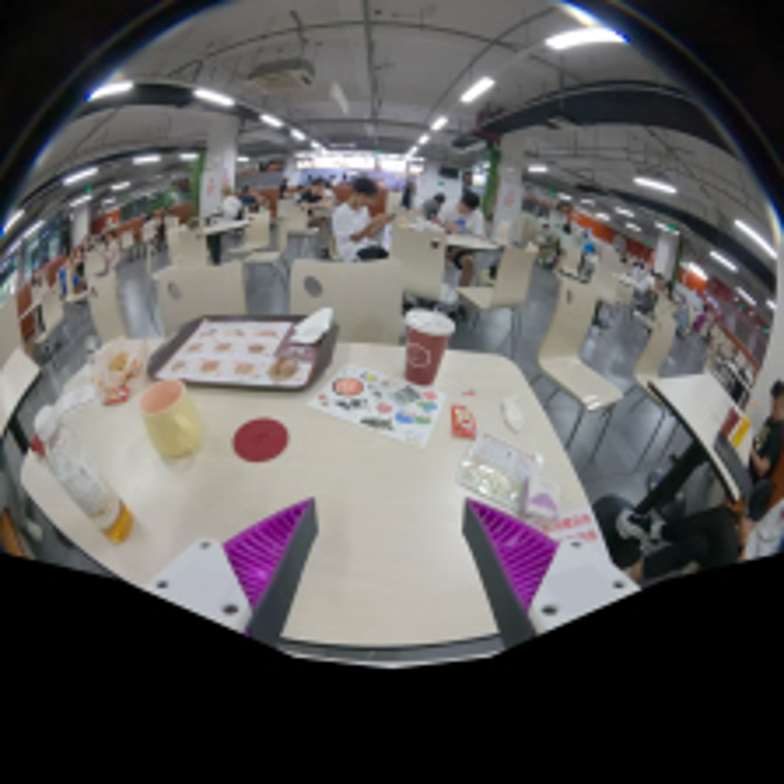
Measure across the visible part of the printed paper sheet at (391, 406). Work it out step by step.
Physical span ≈ 21.2 cm
Opposite edges: (325, 385), (435, 421)
Apparent span = √((435 - 325)² + (421 - 385)²) = 116 px
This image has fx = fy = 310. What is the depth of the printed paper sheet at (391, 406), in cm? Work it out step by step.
Distance from the camera = focal length · physical span / apparent span = 310 · 21.2 / 116 = 56.7 cm
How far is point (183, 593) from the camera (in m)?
0.06
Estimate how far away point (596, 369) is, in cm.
251.8
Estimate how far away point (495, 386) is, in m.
0.62
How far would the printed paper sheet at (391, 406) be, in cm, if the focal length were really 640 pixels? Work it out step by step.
Distance from the camera = focal length · physical span / apparent span = 640 · 21.2 / 116 = 117.0 cm
